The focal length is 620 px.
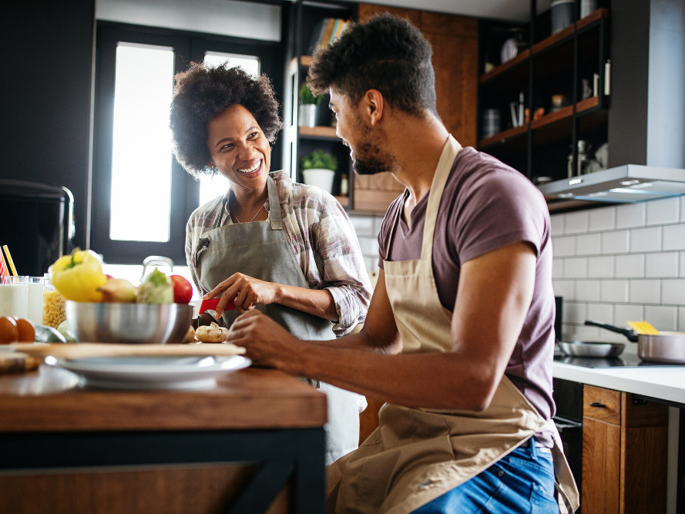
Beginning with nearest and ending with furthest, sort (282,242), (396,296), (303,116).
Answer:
(396,296)
(282,242)
(303,116)

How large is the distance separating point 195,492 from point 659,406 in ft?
6.08

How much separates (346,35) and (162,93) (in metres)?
2.61

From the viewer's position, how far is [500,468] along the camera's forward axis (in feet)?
3.44

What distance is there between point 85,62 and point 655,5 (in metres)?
2.49

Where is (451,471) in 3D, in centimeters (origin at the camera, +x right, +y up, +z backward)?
(18, -35, -103)

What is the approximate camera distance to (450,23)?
3.61m

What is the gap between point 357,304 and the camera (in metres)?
1.70

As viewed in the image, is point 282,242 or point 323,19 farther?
point 323,19

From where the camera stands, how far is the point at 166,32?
3666 mm

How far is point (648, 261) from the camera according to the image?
2767 mm

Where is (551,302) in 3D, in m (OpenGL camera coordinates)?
(0.38, -0.08, -1.14)

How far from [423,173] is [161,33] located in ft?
9.54

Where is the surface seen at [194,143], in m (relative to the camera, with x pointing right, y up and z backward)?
(-0.49, 0.37, -2.06)

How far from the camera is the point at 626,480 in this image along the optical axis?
6.71 ft

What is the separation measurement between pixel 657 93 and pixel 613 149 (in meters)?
0.27

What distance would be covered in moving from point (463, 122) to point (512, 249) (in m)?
2.75

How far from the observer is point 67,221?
2.82 m

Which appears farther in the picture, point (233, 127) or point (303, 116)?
point (303, 116)

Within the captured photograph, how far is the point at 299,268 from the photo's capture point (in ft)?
5.81

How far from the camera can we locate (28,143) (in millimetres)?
2845

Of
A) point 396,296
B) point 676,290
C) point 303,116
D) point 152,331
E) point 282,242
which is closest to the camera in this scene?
point 152,331

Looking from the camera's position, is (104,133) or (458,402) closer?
(458,402)
